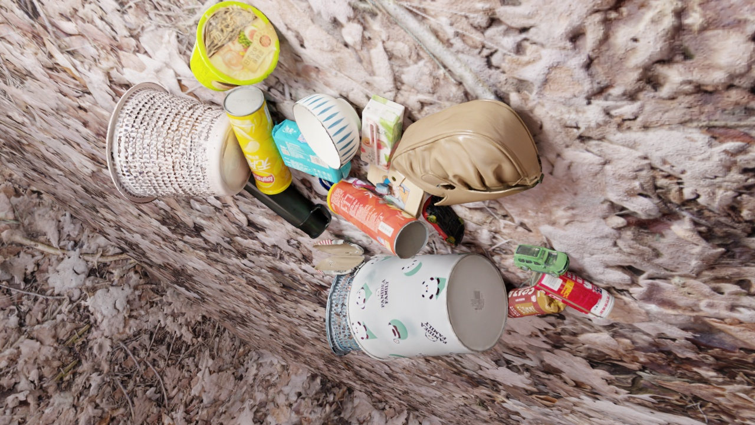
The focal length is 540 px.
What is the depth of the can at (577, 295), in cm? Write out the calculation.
Edges: (533, 273), (610, 312)
Physical size parallel to the image plane ≈ 14.9 cm
Size in pixels = √((610 - 533)² + (312 - 273)²) = 86 px
Distance = focal length · physical size / size in pixels = 540 · 14.9 / 86 = 93.6 cm
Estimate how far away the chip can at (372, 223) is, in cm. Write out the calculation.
Edges: (332, 185), (422, 248)
Physical size parallel to the image plane ≈ 18.9 cm
Size in pixels = √((422 - 332)² + (248 - 185)²) = 110 px
Distance = focal length · physical size / size in pixels = 540 · 18.9 / 110 = 92.8 cm
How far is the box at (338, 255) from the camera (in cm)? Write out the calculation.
Edges: (313, 248), (362, 248)
Physical size parallel to the image plane ≈ 11.7 cm
Size in pixels = 362 - 313 = 49 px
Distance = focal length · physical size / size in pixels = 540 · 11.7 / 49 = 128.9 cm
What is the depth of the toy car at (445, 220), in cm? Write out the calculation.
Edges: (426, 200), (462, 239)
Physical size parallel to the image plane ≈ 9.1 cm
Size in pixels = √((462 - 426)² + (239 - 200)²) = 53 px
Distance = focal length · physical size / size in pixels = 540 · 9.1 / 53 = 92.7 cm
